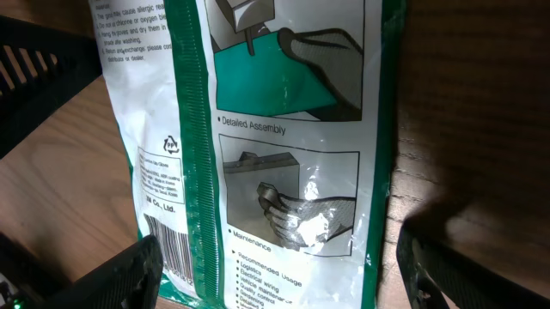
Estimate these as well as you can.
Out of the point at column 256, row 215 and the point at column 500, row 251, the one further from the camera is the point at column 256, row 215.
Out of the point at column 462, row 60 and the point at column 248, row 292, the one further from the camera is the point at column 248, row 292.
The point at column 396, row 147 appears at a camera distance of 9 cm.
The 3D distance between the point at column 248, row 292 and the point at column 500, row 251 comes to 10 cm.
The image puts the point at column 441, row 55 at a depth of 7 cm.
